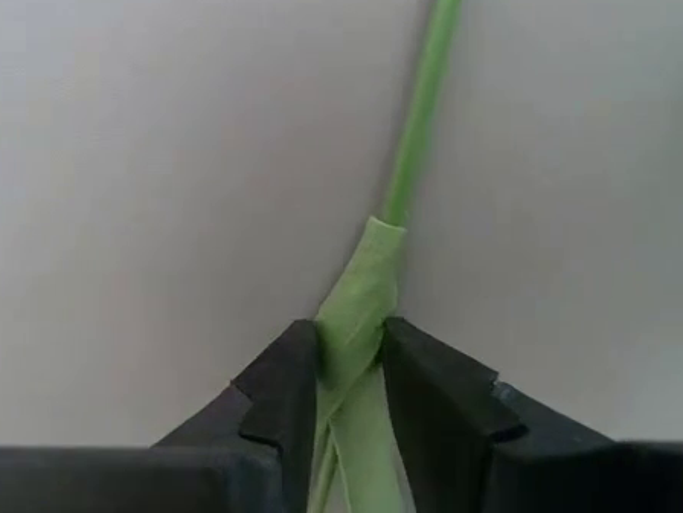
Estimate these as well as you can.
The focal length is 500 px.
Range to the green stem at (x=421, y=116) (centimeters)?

10.1 cm

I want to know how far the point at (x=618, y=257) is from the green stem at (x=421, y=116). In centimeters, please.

6.1 cm

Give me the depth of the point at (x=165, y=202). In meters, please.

0.098 m

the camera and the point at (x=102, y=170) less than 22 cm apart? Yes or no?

yes

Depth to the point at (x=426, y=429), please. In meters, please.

0.077 m

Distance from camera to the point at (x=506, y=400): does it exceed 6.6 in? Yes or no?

no

